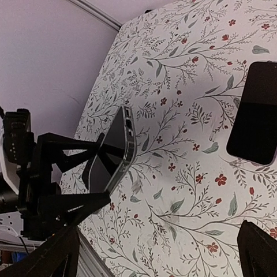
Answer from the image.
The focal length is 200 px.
fingertip-to-cased phone near 115,153 distance - 12.4 cm
